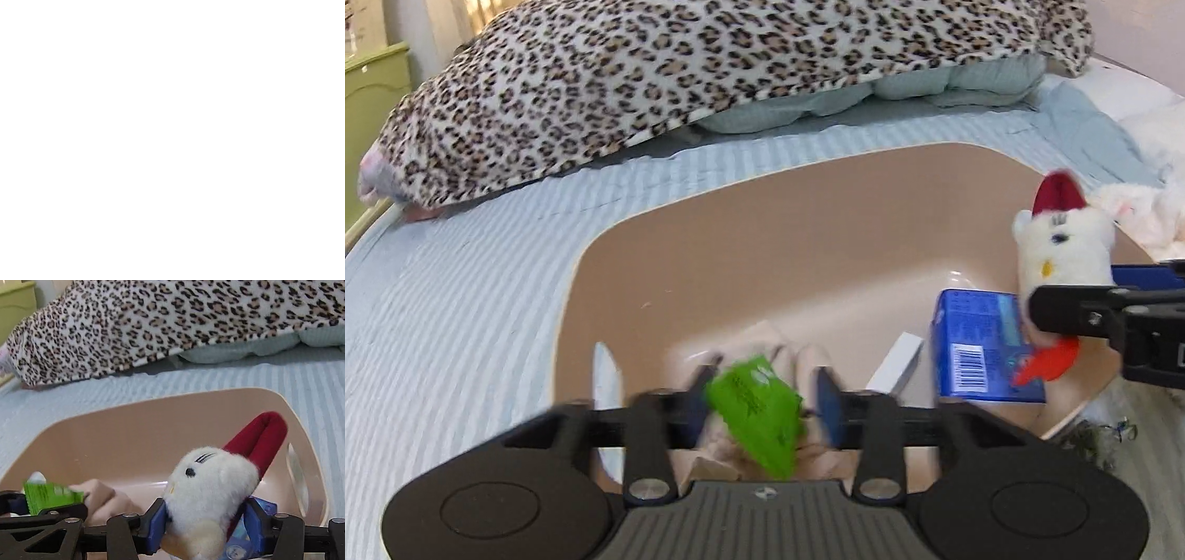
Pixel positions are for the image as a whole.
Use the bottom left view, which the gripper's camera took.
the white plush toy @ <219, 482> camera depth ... 11.7 centimeters
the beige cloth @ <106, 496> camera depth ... 26.4 centimeters
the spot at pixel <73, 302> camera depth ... 72.6 centimeters
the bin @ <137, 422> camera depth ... 31.0 centimeters
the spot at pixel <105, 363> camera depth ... 70.4 centimeters
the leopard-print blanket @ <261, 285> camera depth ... 47.8 centimeters
